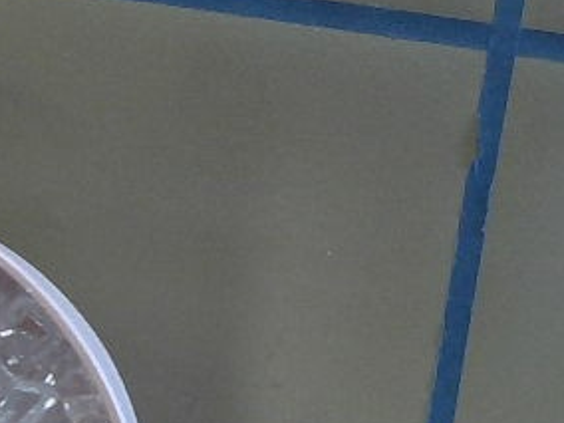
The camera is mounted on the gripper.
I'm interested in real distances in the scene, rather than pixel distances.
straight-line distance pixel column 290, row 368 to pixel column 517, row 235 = 3.9 inches
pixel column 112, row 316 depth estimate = 13.7 inches
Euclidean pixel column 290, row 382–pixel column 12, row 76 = 6.1 inches
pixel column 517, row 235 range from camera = 13.3 inches
